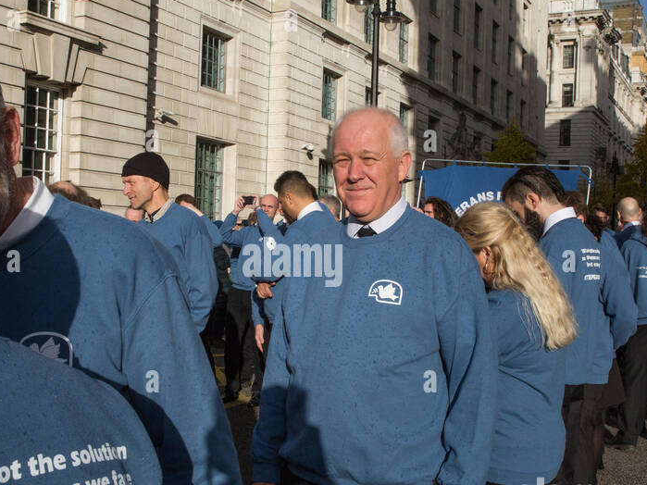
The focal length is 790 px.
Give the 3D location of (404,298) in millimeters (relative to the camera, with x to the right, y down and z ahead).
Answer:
(278, 195, 2706)

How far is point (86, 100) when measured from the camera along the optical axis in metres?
17.1

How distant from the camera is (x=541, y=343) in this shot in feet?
11.1

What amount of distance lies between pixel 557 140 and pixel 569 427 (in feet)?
244

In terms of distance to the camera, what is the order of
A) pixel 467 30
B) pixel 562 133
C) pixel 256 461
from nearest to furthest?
pixel 256 461 → pixel 467 30 → pixel 562 133

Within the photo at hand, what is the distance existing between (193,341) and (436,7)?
37554mm

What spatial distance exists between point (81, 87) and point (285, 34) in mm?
9088

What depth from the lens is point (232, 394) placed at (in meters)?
9.22

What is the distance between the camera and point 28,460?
1066 mm

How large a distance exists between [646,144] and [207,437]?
157 ft

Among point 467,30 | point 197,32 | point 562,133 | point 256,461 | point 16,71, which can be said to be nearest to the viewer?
point 256,461

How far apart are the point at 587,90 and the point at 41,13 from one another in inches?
2530

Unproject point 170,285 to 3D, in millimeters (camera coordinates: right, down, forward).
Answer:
(-369, 105, 1883)

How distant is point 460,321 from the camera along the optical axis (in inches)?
108

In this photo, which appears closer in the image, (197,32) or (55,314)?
(55,314)

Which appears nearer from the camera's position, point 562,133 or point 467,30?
point 467,30

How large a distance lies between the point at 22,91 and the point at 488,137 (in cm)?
3311

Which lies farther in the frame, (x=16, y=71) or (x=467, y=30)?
(x=467, y=30)

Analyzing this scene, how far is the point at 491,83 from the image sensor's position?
45812 millimetres

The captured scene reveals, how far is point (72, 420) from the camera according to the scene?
115 centimetres

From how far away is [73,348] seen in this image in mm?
1756

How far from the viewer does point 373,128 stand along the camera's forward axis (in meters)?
2.95

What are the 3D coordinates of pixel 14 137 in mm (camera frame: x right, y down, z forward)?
(-758, -256, 1924)
